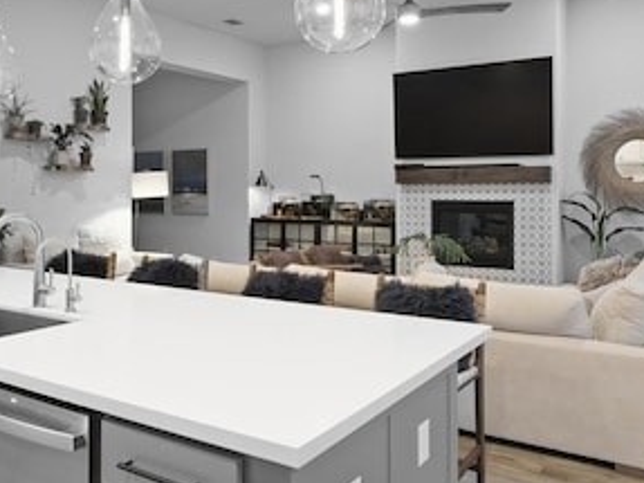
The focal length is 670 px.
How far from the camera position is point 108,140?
20.8ft

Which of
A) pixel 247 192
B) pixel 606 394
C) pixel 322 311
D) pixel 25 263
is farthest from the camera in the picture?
pixel 247 192

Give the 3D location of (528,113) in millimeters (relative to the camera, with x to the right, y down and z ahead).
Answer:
(1959, -1234, 6394)

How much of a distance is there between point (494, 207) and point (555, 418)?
12.3 ft

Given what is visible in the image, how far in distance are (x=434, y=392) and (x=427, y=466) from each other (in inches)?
7.3

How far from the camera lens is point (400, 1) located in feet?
21.6

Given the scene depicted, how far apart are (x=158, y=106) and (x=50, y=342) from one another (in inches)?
297

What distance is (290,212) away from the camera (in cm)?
806

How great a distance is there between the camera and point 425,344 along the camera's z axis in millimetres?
1894

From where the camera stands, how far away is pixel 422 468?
5.76 ft

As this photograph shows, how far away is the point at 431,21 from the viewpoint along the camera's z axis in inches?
272

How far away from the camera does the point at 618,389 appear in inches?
119

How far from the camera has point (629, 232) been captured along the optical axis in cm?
652

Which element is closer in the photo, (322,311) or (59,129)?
(322,311)

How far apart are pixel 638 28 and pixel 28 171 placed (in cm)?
579

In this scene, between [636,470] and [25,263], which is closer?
[636,470]

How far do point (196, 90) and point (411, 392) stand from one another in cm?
761

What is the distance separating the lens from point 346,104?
8.05 m

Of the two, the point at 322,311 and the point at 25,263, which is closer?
the point at 322,311

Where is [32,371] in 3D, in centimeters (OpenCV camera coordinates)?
(-68, 30, 158)

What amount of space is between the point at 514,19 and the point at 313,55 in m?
2.66

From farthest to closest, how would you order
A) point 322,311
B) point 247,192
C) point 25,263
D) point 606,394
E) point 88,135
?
point 247,192 > point 88,135 > point 25,263 > point 606,394 > point 322,311

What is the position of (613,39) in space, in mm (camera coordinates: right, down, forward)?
(2830, -1980, 6505)
